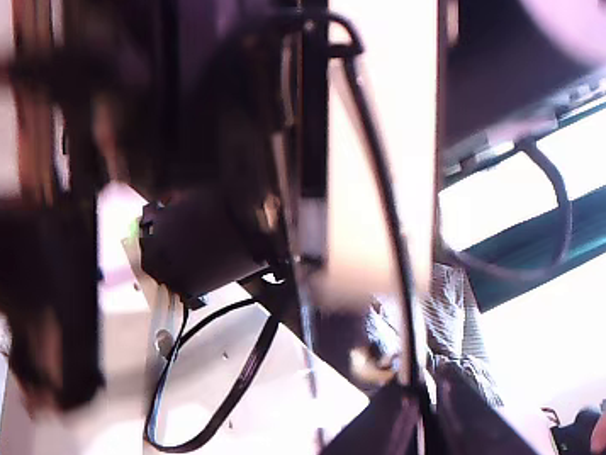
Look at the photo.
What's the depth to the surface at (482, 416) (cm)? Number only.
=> 10.7
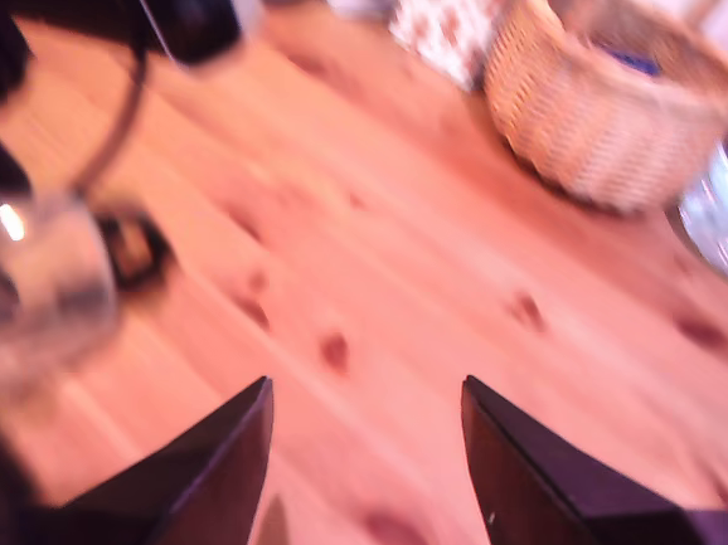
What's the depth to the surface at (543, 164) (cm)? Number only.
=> 49.5
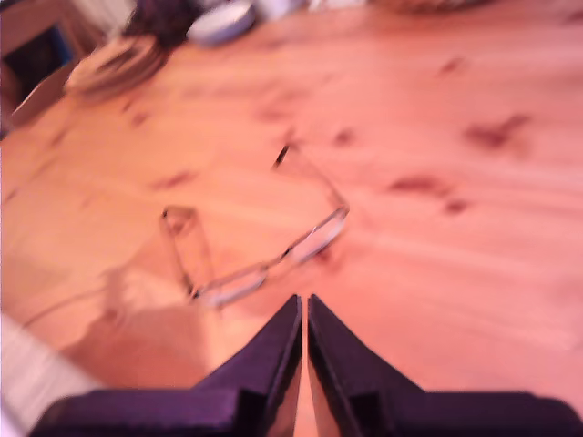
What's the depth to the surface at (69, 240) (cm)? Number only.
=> 44.0
